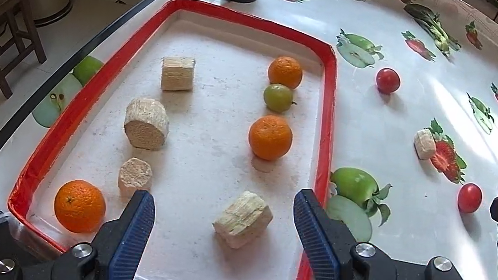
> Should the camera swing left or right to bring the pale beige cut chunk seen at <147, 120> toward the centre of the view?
Left.
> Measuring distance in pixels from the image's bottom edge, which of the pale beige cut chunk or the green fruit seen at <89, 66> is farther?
The green fruit.
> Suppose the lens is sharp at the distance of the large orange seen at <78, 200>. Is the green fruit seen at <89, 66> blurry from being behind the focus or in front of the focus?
Behind the focus.
